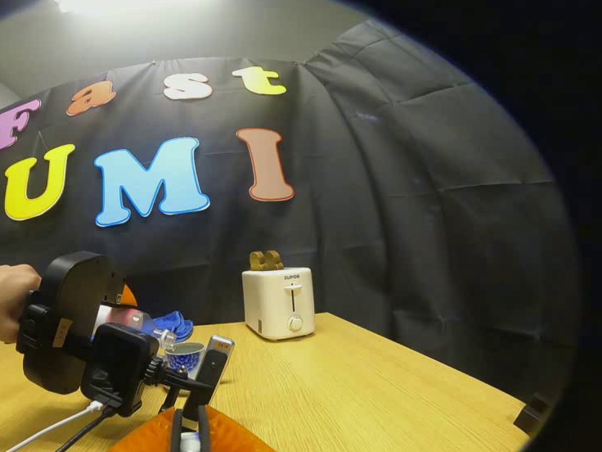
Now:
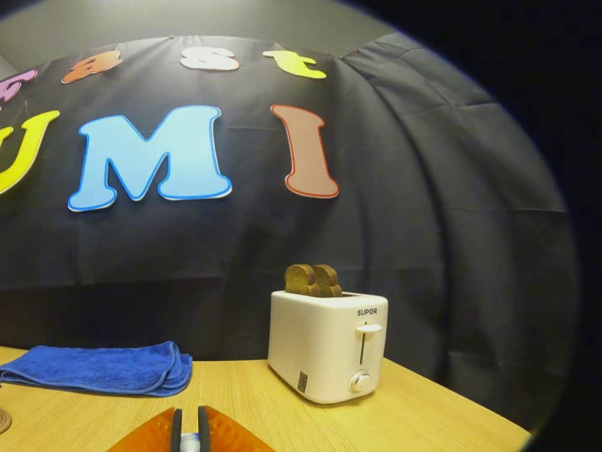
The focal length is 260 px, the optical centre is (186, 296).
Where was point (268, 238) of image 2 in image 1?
[239, 235]
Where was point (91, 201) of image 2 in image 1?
[112, 219]
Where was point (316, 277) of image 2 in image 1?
[266, 259]
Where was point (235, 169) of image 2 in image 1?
[212, 186]
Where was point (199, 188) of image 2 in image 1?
[188, 204]
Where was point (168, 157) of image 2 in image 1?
[163, 183]
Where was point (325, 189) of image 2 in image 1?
[281, 193]
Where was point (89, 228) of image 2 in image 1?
[113, 237]
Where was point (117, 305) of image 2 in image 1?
[138, 290]
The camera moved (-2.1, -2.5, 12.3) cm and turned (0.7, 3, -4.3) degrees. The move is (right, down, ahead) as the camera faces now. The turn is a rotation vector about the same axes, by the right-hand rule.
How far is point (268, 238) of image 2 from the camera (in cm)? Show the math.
In image 1: (239, 235)
Lens distortion: too large to triangulate
Estimated depth ≈ 26.5 cm
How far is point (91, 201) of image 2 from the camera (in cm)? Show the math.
In image 1: (112, 219)
Lens distortion: too large to triangulate
Estimated depth ≈ 26.7 cm
